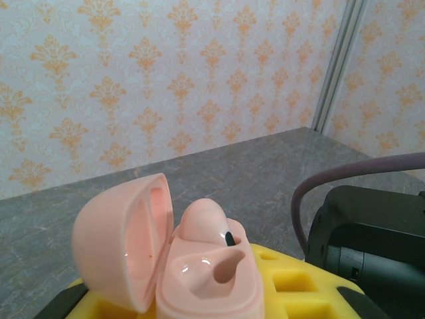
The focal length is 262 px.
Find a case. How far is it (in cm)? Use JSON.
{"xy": [200, 272], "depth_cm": 6.8}
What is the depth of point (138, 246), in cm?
7.0
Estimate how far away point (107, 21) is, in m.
0.402
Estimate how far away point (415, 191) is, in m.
0.551
